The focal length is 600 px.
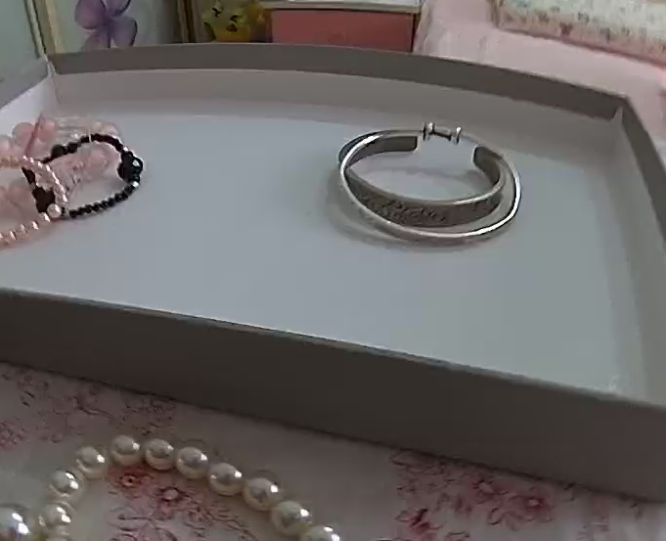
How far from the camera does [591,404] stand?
0.377 feet

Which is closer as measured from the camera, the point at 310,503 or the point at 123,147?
the point at 310,503

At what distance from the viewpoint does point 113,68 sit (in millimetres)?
328

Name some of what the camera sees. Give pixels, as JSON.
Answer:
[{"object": "white pearl bracelet", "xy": [195, 531]}]

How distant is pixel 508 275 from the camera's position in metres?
0.201

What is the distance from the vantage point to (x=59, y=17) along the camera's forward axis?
142.7 cm

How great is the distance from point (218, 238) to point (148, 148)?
92 mm

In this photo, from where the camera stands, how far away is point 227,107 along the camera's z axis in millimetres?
310

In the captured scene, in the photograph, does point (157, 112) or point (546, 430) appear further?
point (157, 112)

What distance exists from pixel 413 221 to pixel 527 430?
109 mm

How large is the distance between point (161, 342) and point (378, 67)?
0.209 m

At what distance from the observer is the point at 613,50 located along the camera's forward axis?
147.5cm

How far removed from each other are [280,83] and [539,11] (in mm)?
1487

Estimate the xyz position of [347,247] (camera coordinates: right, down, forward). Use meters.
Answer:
(0.005, -0.008, 0.212)

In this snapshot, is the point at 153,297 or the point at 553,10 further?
the point at 553,10

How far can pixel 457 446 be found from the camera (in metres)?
0.136

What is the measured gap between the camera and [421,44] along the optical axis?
4.923 feet

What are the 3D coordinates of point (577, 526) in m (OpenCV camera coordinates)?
(0.060, 0.058, 0.127)
